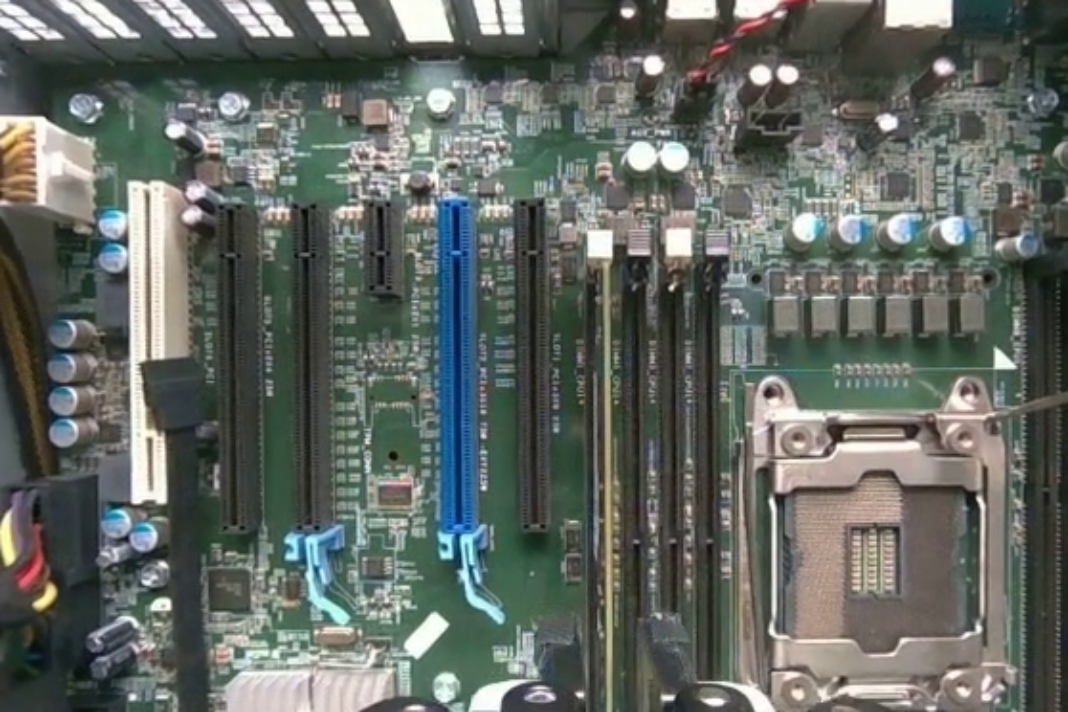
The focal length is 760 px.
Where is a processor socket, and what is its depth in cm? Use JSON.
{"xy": [873, 510], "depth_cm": 21.0}
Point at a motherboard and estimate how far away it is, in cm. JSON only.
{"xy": [590, 347], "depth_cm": 21.0}
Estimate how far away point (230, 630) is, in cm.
21.3
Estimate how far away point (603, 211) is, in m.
0.212
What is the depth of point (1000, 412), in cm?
20.5
